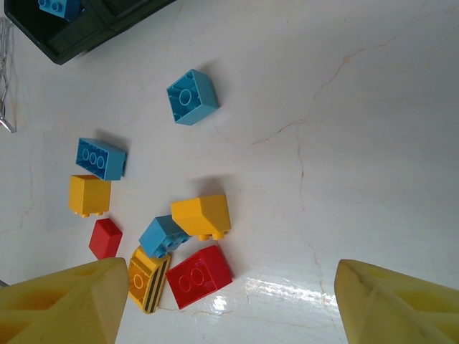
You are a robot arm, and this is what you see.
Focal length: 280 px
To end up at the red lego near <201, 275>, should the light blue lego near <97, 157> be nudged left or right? Right
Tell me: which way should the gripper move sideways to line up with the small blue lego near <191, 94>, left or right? Left
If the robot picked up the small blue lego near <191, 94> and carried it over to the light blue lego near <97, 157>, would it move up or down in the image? Down
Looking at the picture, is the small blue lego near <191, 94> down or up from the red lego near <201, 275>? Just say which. Up
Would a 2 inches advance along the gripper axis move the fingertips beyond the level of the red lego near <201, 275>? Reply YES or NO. NO
